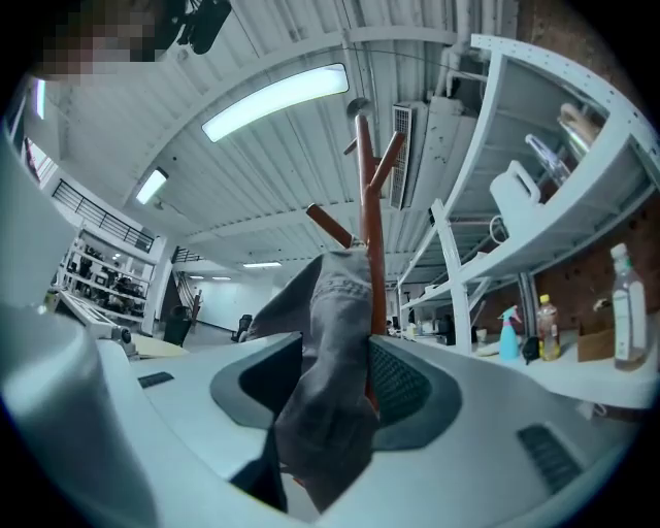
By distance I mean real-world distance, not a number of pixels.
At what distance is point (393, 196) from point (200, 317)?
7784 millimetres

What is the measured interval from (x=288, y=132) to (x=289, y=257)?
11.236ft

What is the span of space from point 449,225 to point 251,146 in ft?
6.75

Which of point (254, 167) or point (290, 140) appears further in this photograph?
point (254, 167)

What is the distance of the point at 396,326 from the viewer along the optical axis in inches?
187.83

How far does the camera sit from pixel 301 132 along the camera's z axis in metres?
1.30

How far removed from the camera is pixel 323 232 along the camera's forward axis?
123.23 inches

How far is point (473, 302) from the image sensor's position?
666mm

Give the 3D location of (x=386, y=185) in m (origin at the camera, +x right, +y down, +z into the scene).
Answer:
(0.746, -1.030, 1.923)

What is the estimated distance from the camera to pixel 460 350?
62.4 centimetres

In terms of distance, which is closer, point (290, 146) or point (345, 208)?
point (290, 146)

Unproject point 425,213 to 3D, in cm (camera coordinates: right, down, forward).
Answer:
(156.6, -78.4, 230.1)

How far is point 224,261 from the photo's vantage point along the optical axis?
4.58 meters

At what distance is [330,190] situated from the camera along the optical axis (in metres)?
2.07

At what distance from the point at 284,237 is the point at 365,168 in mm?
3330

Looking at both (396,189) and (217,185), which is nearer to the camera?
(396,189)

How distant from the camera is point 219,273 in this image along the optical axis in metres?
5.33

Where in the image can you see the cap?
(330,383)
